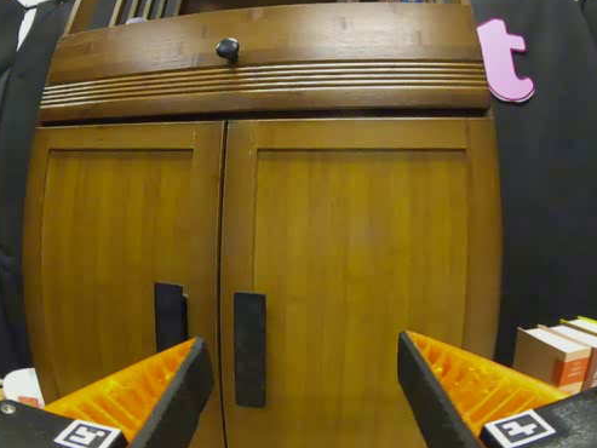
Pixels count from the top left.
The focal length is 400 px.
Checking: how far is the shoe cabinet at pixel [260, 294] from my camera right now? ~14.9 in
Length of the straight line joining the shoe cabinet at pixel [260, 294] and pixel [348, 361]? ~4.8 in
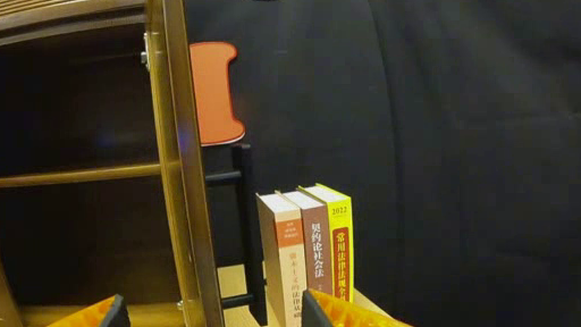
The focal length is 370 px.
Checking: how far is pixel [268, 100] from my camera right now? ~41.5 in
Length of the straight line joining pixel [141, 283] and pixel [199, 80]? ~25.3 in
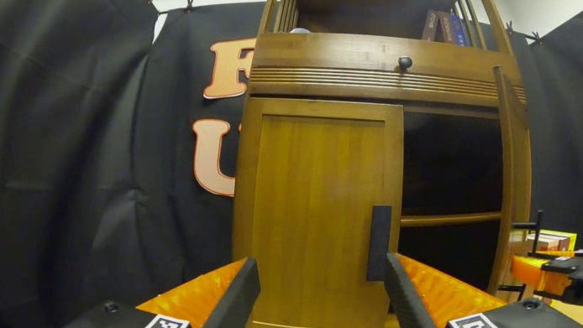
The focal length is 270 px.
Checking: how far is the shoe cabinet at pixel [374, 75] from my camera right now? ~17.5 in
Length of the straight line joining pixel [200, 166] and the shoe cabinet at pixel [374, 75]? ~31.4 in
